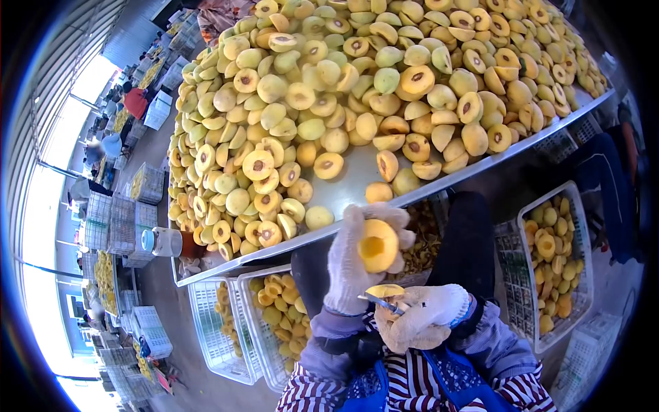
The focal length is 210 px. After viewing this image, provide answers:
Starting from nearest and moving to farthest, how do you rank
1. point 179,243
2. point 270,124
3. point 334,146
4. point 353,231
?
point 353,231 < point 270,124 < point 334,146 < point 179,243

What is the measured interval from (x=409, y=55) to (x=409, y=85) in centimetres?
7.5

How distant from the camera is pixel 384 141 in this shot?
0.447 meters

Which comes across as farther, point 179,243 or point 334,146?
point 179,243

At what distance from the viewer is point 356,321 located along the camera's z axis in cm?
26.0

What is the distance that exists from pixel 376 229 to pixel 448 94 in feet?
1.101

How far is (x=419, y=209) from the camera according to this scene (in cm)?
75.4

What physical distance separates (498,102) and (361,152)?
14.60 inches

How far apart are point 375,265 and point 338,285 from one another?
0.170ft

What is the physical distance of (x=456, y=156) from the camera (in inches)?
14.85

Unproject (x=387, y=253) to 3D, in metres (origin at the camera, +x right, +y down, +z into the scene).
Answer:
(0.071, 0.061, 0.244)

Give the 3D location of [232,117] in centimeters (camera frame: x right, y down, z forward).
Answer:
(-25.0, -22.2, 47.8)

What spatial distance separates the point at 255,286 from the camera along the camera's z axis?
760 millimetres

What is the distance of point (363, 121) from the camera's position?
0.451 meters

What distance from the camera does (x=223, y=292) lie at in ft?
3.155

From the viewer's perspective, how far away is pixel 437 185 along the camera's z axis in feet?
1.260

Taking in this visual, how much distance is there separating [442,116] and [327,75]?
0.862 feet

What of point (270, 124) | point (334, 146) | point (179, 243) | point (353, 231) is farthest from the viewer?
point (179, 243)

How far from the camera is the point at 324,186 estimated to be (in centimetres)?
55.9

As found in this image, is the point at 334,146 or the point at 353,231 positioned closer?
the point at 353,231

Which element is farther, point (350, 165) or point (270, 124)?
point (350, 165)

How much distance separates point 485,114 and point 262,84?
0.507 m

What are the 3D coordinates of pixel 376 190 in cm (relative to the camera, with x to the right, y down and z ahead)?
(10.4, -2.7, 44.9)
